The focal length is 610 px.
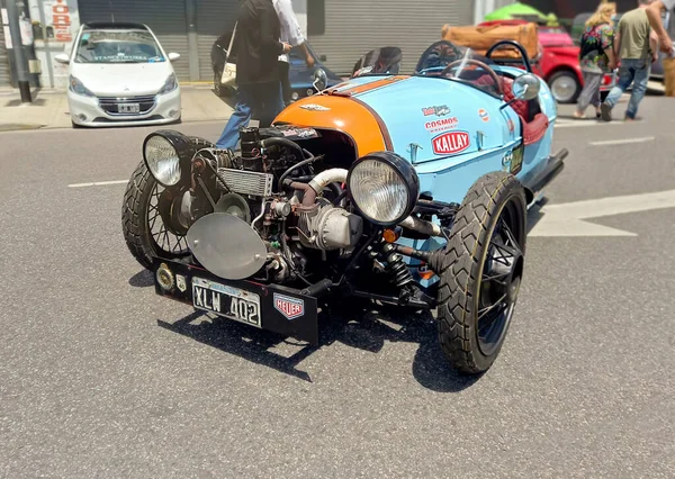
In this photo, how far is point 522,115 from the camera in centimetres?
553

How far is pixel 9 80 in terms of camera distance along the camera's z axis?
46.8ft

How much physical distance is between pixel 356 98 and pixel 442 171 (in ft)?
2.17

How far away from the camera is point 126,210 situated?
142 inches

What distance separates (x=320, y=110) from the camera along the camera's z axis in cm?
344

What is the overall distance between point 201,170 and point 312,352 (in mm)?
1094

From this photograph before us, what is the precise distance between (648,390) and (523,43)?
459 inches

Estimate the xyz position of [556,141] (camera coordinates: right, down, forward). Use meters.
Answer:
(3.43, -1.54, 9.61)

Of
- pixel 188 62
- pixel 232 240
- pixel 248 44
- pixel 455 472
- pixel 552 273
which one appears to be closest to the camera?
pixel 455 472

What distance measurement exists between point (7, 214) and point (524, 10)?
673 inches

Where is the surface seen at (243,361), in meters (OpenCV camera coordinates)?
(-0.47, 0.61, 3.08)

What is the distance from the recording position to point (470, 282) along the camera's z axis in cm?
268

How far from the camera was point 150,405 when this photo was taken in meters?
2.72

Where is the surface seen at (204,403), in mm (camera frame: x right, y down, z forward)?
(-597, 733, 2746)

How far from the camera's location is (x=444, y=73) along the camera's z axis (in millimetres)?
4617

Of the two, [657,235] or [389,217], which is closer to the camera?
[389,217]

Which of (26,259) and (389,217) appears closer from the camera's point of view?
(389,217)

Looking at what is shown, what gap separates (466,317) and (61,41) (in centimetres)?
1419

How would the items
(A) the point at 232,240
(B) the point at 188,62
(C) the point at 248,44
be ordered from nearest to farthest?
1. (A) the point at 232,240
2. (C) the point at 248,44
3. (B) the point at 188,62

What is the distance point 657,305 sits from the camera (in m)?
3.85

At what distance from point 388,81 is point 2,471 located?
3.15 m

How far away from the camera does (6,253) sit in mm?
4500

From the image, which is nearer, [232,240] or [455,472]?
[455,472]
